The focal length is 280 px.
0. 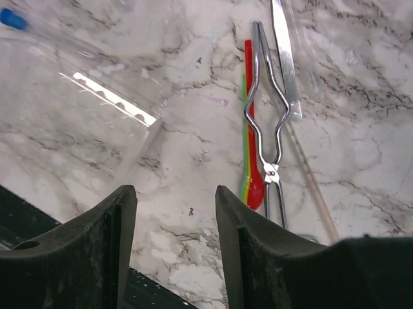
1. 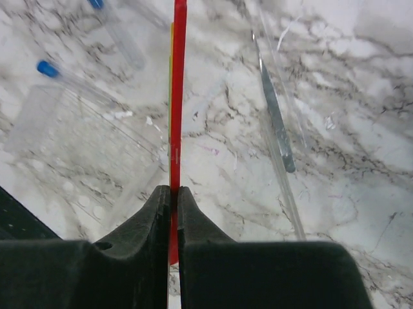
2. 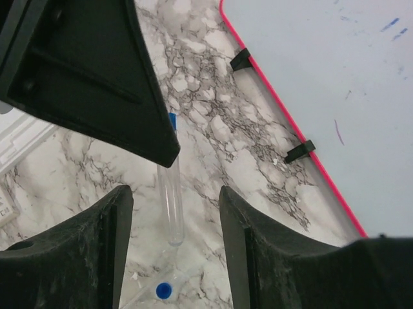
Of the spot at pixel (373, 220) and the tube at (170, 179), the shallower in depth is the spot at pixel (373, 220).
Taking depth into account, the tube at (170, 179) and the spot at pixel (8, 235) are 22 centimeters apart.
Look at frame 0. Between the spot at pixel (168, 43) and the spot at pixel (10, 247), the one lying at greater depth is the spot at pixel (10, 247).
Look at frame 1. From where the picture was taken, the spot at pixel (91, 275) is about 4 centimeters away.
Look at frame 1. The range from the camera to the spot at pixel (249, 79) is 25 centimeters.
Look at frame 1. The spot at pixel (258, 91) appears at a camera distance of 25 centimeters.
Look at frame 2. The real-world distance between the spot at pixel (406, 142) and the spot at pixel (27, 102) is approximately 31 centimeters.
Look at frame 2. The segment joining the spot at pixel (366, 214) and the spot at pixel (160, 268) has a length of 23 centimeters.
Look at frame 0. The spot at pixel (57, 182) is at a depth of 26 centimeters.
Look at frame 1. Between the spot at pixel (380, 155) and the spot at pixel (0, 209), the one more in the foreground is the spot at pixel (380, 155).
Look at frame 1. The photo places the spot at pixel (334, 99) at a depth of 24 centimeters.
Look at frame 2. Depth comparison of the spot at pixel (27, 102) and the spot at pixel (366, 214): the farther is the spot at pixel (366, 214).
